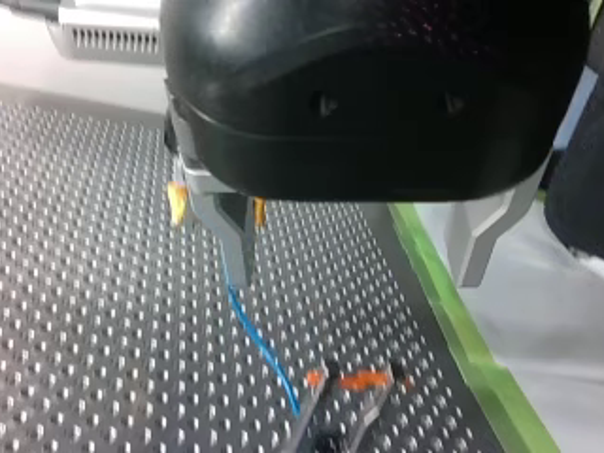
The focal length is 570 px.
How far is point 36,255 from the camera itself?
0.464 metres

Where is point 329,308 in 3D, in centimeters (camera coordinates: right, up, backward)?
(2.4, -7.3, -50.4)

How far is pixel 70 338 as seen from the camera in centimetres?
39.6

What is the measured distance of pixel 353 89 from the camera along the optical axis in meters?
0.077

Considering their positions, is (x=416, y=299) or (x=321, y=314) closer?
(x=321, y=314)

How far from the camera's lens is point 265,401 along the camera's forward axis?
0.392m

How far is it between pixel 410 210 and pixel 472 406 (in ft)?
1.086

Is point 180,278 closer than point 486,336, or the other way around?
point 180,278

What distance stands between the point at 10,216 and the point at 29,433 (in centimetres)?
23.4

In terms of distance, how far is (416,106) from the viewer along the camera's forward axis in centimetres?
7.9

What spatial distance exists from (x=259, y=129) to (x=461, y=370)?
1.446 feet

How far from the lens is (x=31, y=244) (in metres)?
0.473

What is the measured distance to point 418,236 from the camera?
2.211 ft

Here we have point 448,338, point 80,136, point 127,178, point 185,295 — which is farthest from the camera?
point 80,136

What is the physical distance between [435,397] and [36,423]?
279 mm

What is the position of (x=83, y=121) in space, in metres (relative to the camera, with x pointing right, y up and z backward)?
(-0.263, 0.126, -0.703)

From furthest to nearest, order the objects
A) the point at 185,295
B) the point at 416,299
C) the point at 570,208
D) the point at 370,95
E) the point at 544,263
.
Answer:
the point at 570,208 → the point at 544,263 → the point at 416,299 → the point at 185,295 → the point at 370,95

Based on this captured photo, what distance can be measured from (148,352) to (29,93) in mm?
474

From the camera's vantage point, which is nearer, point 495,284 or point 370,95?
point 370,95

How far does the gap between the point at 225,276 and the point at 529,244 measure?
0.476 meters

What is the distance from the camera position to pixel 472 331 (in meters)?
0.534

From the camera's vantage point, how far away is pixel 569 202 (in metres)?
0.819

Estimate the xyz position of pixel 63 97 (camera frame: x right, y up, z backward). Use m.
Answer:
(-0.306, 0.166, -0.750)
